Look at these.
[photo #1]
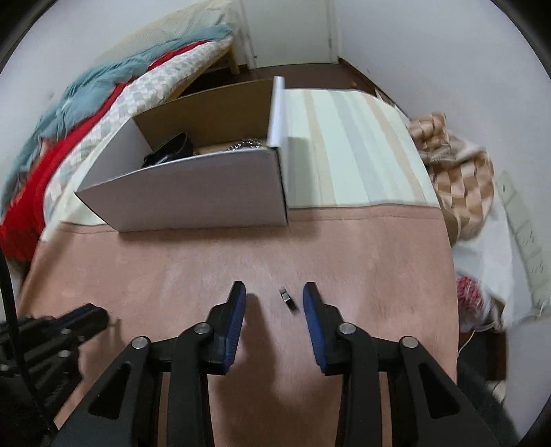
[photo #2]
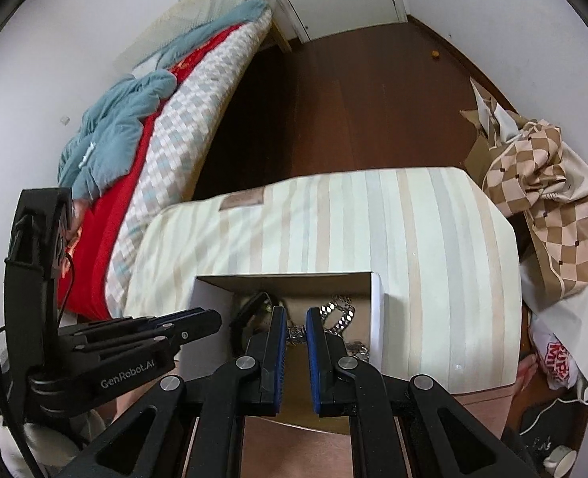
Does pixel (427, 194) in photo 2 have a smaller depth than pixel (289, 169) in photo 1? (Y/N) N
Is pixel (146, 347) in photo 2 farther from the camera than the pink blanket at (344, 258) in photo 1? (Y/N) N
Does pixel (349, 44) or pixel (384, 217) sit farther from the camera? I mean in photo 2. Pixel (349, 44)
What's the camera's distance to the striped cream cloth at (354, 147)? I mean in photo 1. 19.2 centimetres
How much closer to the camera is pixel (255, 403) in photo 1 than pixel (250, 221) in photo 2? 22.5 centimetres
